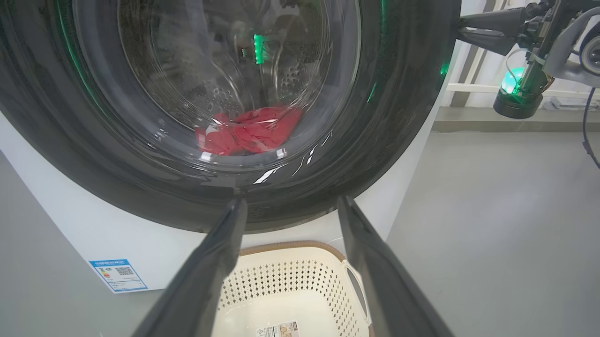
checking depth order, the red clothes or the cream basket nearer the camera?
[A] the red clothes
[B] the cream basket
A
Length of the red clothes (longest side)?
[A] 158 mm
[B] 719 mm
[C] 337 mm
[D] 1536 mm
A
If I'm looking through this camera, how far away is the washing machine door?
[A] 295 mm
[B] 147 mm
A
